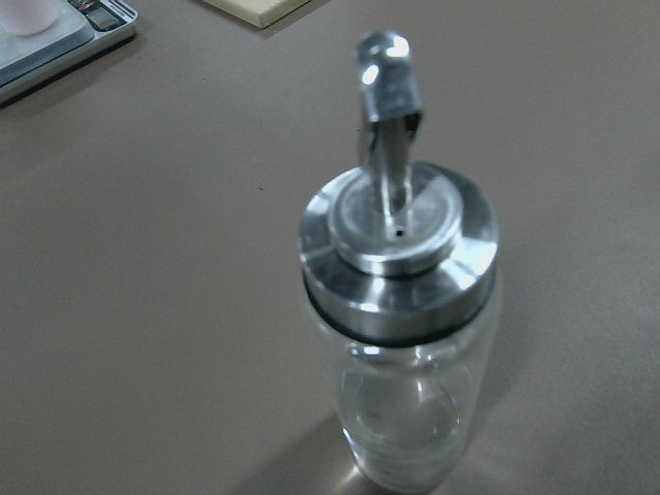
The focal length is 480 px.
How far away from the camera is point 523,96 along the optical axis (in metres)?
0.389

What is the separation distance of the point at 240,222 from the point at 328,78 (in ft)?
0.586

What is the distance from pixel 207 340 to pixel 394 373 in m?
0.189

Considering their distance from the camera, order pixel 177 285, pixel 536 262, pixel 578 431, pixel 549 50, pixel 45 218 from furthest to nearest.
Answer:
pixel 549 50, pixel 45 218, pixel 177 285, pixel 536 262, pixel 578 431

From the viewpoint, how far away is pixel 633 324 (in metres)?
0.263

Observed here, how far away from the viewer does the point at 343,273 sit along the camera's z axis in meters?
0.118

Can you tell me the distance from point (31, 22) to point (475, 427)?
0.572 m

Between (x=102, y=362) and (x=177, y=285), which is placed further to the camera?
(x=177, y=285)

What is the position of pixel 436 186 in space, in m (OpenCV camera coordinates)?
(0.026, -0.015, 0.120)

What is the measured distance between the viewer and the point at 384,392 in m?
0.148

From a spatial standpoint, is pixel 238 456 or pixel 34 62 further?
pixel 34 62

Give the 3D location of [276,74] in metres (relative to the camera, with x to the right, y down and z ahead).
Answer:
(-0.053, -0.166, 0.463)

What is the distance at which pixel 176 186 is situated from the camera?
1.279 feet

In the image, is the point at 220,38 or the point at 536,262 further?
the point at 220,38

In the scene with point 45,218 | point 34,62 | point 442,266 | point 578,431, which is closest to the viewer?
point 442,266

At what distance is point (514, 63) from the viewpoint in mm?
417

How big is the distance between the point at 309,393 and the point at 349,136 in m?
0.215

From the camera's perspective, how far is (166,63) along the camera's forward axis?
20.07 inches

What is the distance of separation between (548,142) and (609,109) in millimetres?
60

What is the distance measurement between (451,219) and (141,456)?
0.763ft

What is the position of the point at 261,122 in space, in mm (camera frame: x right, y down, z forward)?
(-62, -110, 423)

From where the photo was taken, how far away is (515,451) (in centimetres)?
23.5

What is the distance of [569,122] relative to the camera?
14.31 inches
